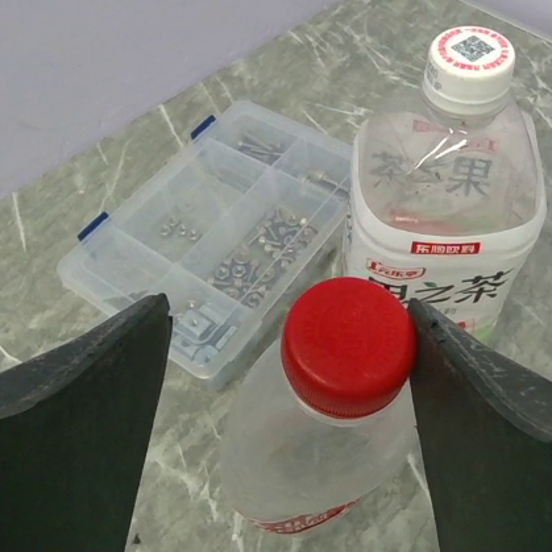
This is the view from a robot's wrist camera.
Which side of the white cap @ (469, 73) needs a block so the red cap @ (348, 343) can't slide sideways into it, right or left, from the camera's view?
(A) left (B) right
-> A
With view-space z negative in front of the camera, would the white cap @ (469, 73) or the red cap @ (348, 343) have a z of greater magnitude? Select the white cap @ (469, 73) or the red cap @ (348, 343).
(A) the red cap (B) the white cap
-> B
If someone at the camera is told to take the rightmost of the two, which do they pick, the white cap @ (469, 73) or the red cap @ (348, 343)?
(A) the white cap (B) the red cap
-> A
